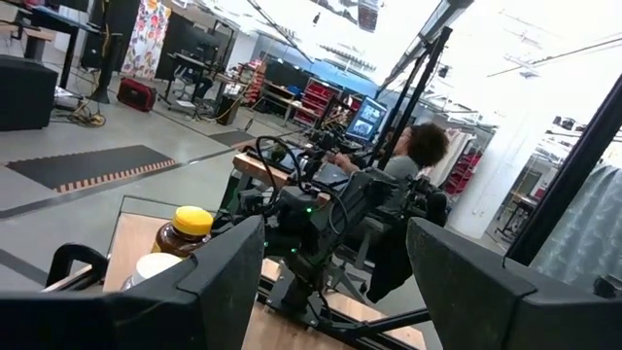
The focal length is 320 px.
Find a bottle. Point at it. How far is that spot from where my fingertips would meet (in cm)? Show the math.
Where the fingertips would meet: at (342, 232), depth ≈ 11.0 cm
Bottle: at (182, 236), depth ≈ 38.3 cm
Forward = object depth - fingertip depth = 38.3 - 11.0 = 27.3 cm
Right of the fingertips ≈ -17.0 cm
Down from the fingertips ≈ 5.3 cm
Straight-line distance = sqrt(forward^2 + right^2 + down^2) = sqrt(27.3^2 + (-17.0)^2 + 5.3^2) = 32.6 cm
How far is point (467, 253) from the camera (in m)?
0.077
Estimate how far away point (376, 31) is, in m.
5.298
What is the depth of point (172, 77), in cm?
546.6
